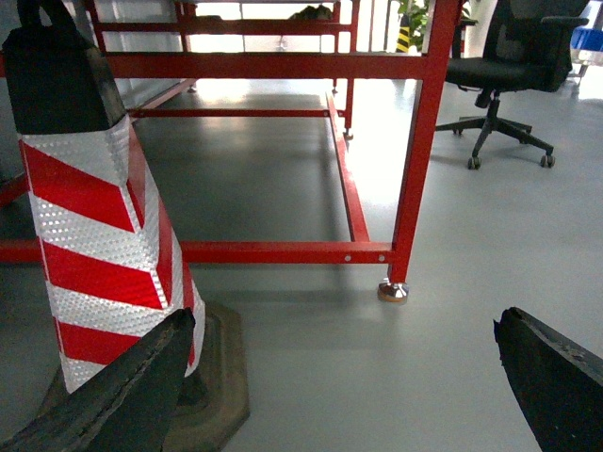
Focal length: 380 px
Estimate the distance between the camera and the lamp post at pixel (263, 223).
no lamp post visible
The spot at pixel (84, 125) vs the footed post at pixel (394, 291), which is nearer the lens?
the spot at pixel (84, 125)
